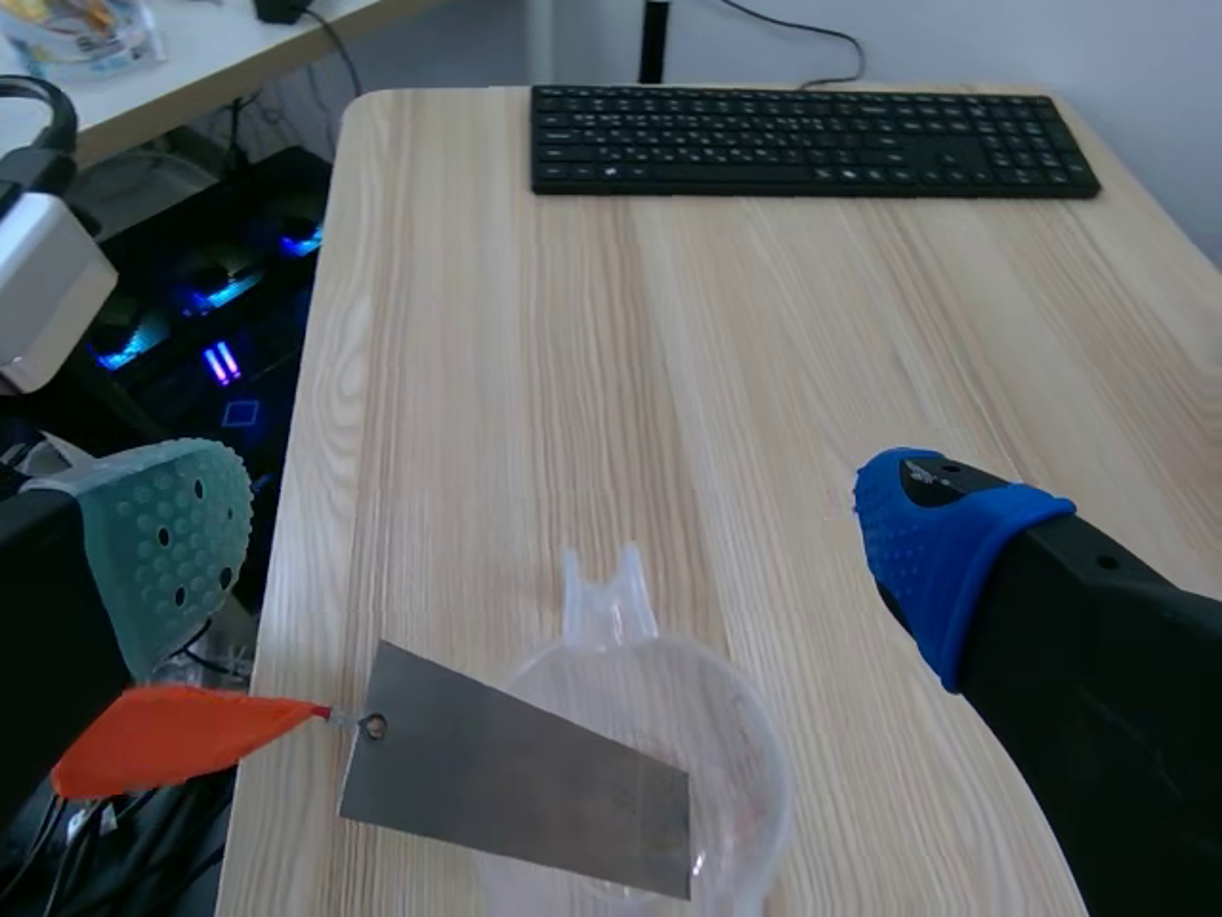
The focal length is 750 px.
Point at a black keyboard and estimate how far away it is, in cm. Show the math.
Position in the image: (814, 142)
Edges: (529, 140), (1079, 144)
Size in pixels = √((1079 - 529)² + (144 - 140)²) = 550 px
Physical size ≈ 41.6 cm
Distance = focal length · physical size / size in pixels = 750 · 41.6 / 550 = 56.7 cm
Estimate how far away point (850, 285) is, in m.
0.475
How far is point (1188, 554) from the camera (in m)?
0.366
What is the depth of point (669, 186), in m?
0.514
